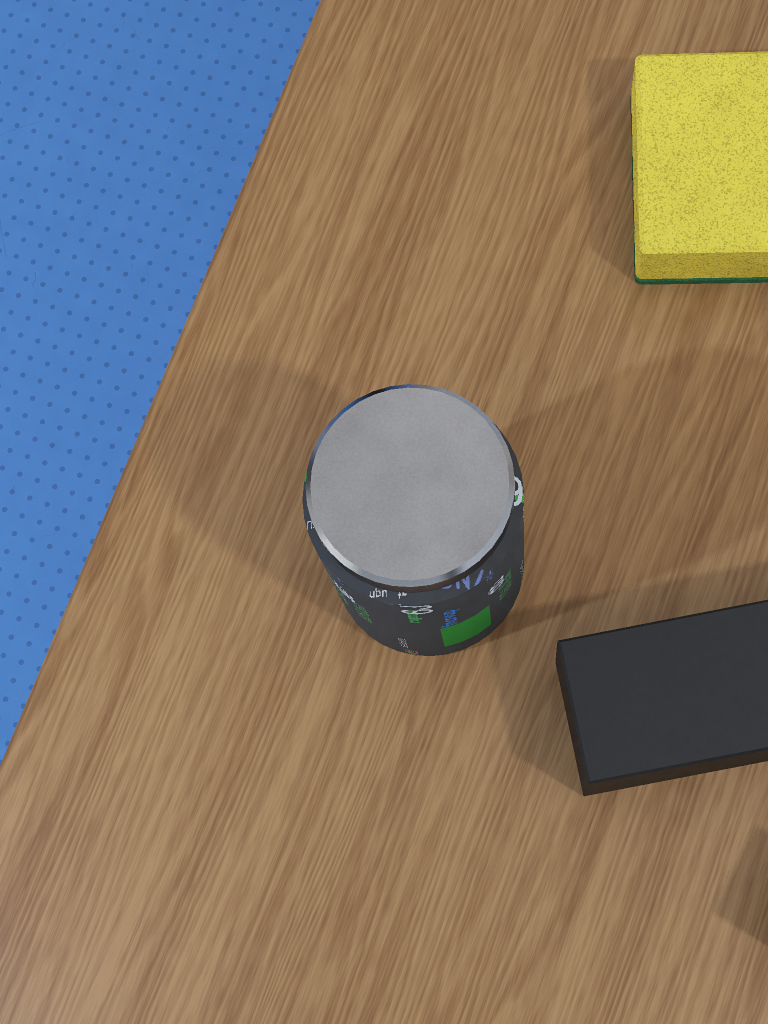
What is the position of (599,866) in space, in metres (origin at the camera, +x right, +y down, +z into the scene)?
(0.090, 0.148, 0.750)

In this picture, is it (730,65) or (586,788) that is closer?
(586,788)

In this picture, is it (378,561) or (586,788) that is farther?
(586,788)

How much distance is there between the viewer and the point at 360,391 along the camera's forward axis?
0.81 meters

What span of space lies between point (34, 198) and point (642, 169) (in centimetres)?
112.1

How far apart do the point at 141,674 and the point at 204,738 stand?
4.0 centimetres

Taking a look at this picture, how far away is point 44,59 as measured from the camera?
1825mm

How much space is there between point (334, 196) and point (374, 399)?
204mm

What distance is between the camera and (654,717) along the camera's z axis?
70.6 centimetres

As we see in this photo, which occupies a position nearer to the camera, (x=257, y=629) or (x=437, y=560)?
(x=437, y=560)

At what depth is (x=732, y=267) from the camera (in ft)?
2.58

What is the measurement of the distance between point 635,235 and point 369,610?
8.93 inches

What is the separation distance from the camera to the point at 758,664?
2.324 ft

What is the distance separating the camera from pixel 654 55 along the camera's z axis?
2.604ft

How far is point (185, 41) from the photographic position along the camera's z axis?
1.82 m

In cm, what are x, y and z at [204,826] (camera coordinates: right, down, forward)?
(-7.7, 13.4, 76.7)

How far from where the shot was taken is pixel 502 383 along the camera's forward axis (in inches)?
31.64
